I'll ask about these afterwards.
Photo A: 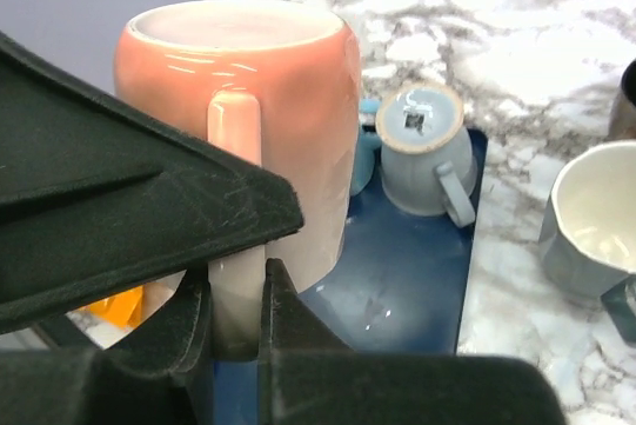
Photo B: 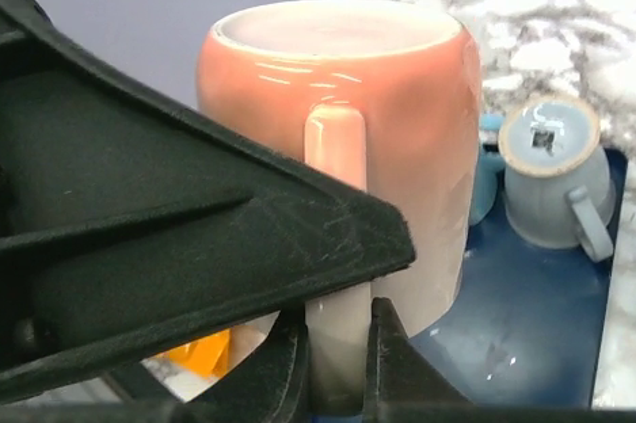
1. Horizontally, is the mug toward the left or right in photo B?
right
